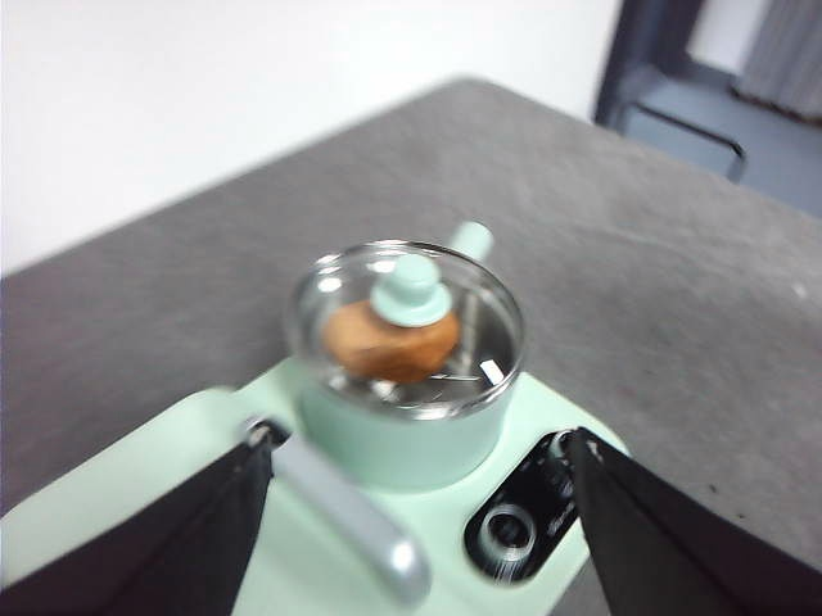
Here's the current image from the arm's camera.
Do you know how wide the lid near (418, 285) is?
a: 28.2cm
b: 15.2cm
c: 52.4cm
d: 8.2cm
b
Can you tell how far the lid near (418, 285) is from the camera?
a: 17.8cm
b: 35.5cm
b
